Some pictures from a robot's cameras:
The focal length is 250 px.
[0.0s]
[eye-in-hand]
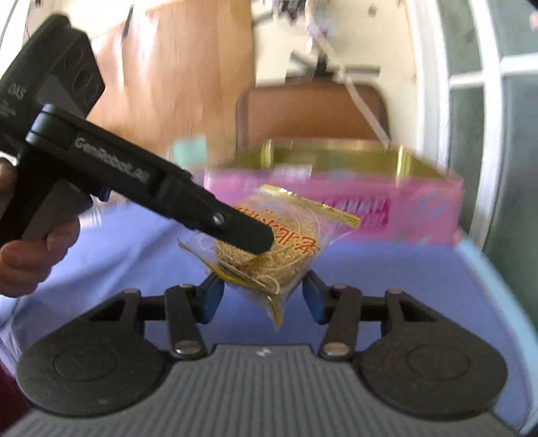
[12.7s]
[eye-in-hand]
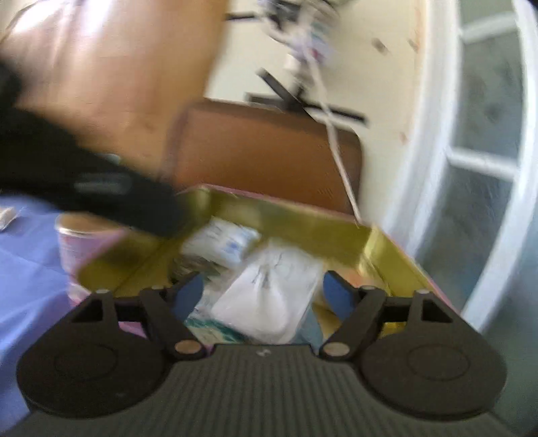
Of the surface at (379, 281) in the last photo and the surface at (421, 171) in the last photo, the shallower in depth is the surface at (379, 281) in the last photo.
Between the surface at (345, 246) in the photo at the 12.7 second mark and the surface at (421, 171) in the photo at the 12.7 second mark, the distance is 22.8 cm.
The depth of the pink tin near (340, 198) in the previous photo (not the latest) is 25.6 cm.
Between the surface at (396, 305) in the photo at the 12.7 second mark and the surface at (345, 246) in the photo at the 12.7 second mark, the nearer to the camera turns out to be the surface at (396, 305) in the photo at the 12.7 second mark.
